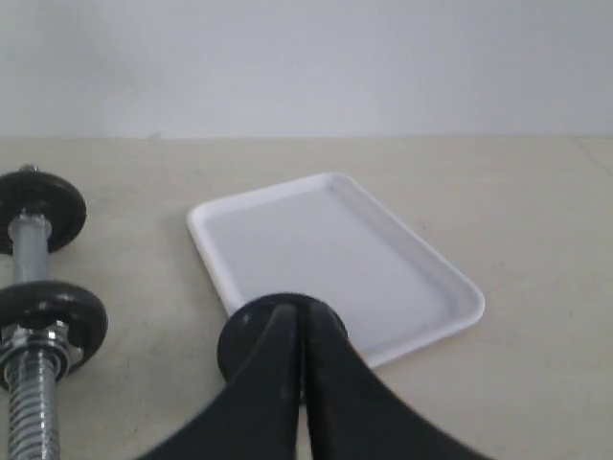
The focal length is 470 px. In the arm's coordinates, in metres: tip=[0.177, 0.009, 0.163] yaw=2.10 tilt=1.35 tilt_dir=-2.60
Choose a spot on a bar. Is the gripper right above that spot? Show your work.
Bar: pixel (31, 244)
Spot straight below the gripper: below the image
Gap right in the image ≈ -0.224 m
Gap up in the image ≈ 0.231 m
Image right, in the arm's axes = (cos(yaw), sin(yaw)) = (cos(2.10), sin(2.10)) = (-0.505, 0.863)
Image up, in the arm's axes = (-sin(yaw), cos(yaw)) = (-0.863, -0.505)
Move = gap right · image right + gap up · image up = -0.224 · (-0.505, 0.863) + 0.231 · (-0.863, -0.505) = (-0.086, -0.310) m
Goal = tip + move = (0.177, 0.009) + (-0.086, -0.310) = (0.091, -0.301) m
Distance to move = √((-0.086)² + (-0.310)²) = 0.322 m
Lined up (within 0.02 m)? 0.322 ≥ 0.02, so no
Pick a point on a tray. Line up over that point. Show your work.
Tray: pixel (384, 249)
Spot straight below the gripper: below the image
Gap right in the image ≈ 0.082 m
Gap up in the image ≈ 0.288 m
Image right, in the arm's axes = (cos(yaw), sin(yaw)) = (cos(2.10), sin(2.10)) = (-0.505, 0.863)
Image up, in the arm's axes = (-sin(yaw), cos(yaw)) = (-0.863, -0.505)
Move = gap right · image right + gap up · image up = 0.082 · (-0.505, 0.863) + 0.288 · (-0.863, -0.505) = (-0.290, -0.075) m
Goal = tip + move = (0.177, 0.009) + (-0.290, -0.075) = (-0.113, -0.066) m
Distance to move = √((-0.290)² + (-0.075)²) = 0.300 m
Already lined up (within 0.02 m)? 0.300 ≥ 0.02, so no
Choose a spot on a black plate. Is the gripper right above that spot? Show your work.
Black plate: pixel (238, 339)
Spot straight below the gripper: below the image
Gap right in the image ≈ -0.045 m
Gap up in the image ≈ 0.150 m
Image right, in the arm's axes = (cos(yaw), sin(yaw)) = (cos(2.10), sin(2.10)) = (-0.505, 0.863)
Image up, in the arm's axes = (-sin(yaw), cos(yaw)) = (-0.863, -0.505)
Move = gap right · image right + gap up · image up = -0.045 · (-0.505, 0.863) + 0.150 · (-0.863, -0.505) = (-0.107, -0.115) m
Goal = tip + move = (0.177, 0.009) + (-0.107, -0.115) = (0.070, -0.106) m
Distance to move = √((-0.107)² + (-0.115)²) = 0.157 m
Lined up (within 0.02 m)? 0.157 ≥ 0.02, so no
